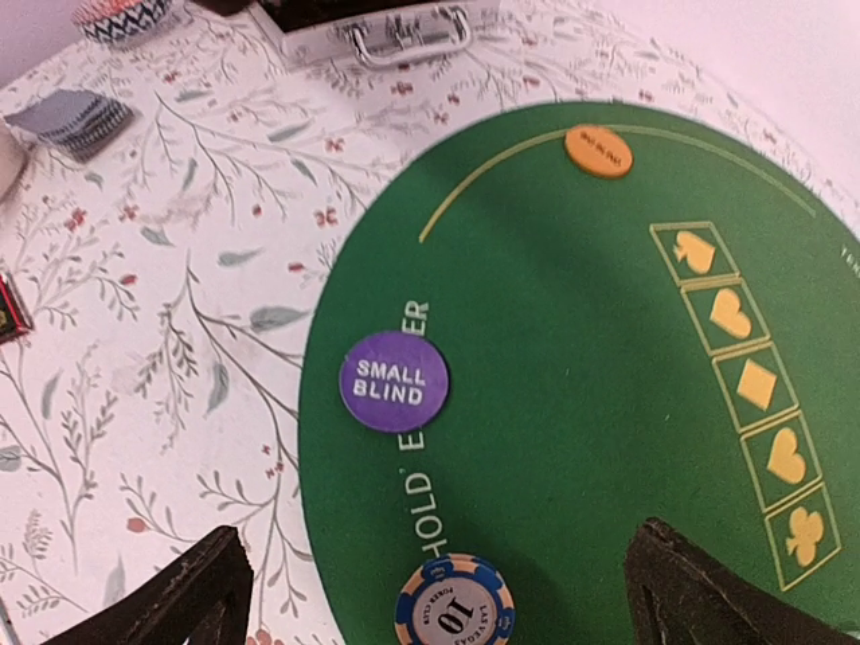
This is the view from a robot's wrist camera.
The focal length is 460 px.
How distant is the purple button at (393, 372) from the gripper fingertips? Approx. 4.3 inches
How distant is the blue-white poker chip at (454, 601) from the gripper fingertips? Approx. 2.2 inches
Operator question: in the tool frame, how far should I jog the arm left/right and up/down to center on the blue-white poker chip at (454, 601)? Right: 0.2 inches; down: 2.1 inches
